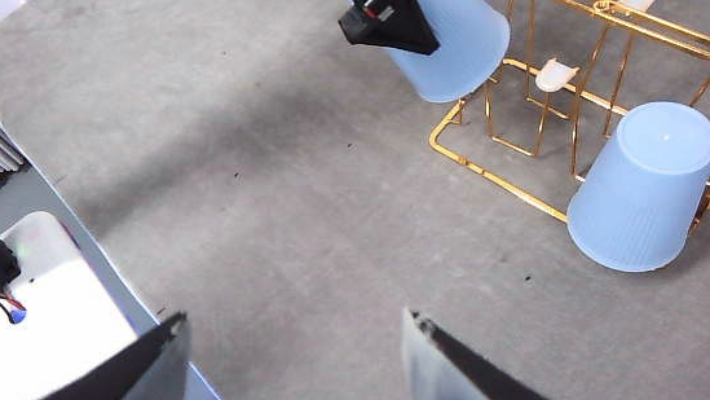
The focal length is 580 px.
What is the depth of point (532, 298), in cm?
47.5
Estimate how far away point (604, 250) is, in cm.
42.2
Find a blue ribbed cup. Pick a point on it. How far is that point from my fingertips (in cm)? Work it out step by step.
Where the fingertips would meet: at (311, 354), depth: about 12.3 cm
Blue ribbed cup: at (630, 212), depth: about 38.2 cm
Forward = object depth - fingertip depth = 38.2 - 12.3 = 25.9 cm
Right of the fingertips: about 21.0 cm
Down from the fingertips: about -3.0 cm
Distance = sqrt(forward^2 + right^2 + down^2) = sqrt(25.9^2 + 21.0^2 + (-3.0)^2) = 33.5 cm
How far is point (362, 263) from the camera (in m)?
0.524
